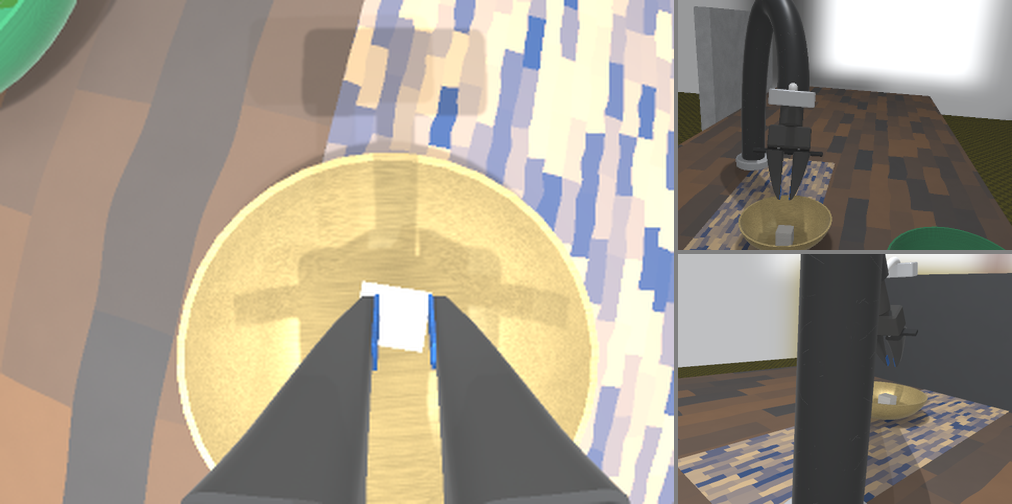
gripper to the block at x=399, y=315 move?? left right up down fwd back
Answer in centimeters. Digits only. Use signs: + is right and down and forward.
-0.1, +3.8, +4.6
How far across, left or right, is the bowl at x=389, y=239 from the jaws? Answer in centimeters. Digits only. Use signs: + is right.
-0.5
Ignoring left-right and up-down, how far ahead of the fingers along the approach axis is the bowl at x=389, y=239? Answer in centimeters. Digits only.
8.3
